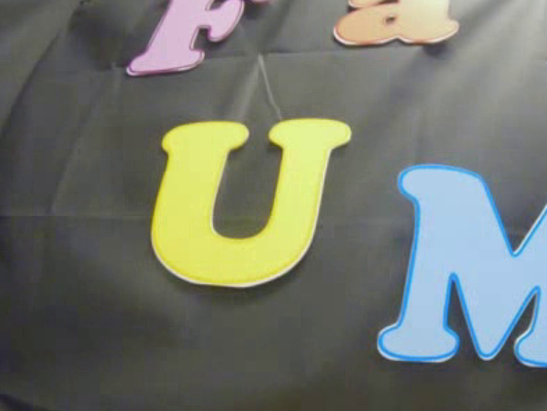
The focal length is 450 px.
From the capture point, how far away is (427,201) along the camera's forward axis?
62.6 centimetres

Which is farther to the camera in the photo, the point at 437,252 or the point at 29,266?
the point at 29,266

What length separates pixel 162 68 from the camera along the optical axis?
0.859 meters

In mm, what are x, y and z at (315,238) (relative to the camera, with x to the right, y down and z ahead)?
(63, 57, 669)

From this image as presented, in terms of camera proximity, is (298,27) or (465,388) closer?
(465,388)

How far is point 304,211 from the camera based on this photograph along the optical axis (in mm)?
682

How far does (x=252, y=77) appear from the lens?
2.624 feet

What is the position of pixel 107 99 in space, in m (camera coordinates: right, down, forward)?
(-0.354, -0.266, 0.872)

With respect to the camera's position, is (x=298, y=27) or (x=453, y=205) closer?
(x=453, y=205)

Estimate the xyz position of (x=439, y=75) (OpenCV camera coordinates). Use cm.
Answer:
(25.7, -26.4, 70.3)

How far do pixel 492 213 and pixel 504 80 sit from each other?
0.926ft

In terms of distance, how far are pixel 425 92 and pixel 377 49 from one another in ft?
0.452

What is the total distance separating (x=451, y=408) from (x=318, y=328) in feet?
0.799

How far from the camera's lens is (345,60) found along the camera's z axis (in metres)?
0.761

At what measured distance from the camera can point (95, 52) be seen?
3.082 feet

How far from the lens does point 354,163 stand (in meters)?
0.694

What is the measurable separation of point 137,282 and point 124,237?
93mm

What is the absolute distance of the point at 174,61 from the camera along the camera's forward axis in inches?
33.75

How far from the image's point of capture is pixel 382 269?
2.071 ft

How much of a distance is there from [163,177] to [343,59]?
38.1 centimetres

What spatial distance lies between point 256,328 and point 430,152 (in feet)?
1.319
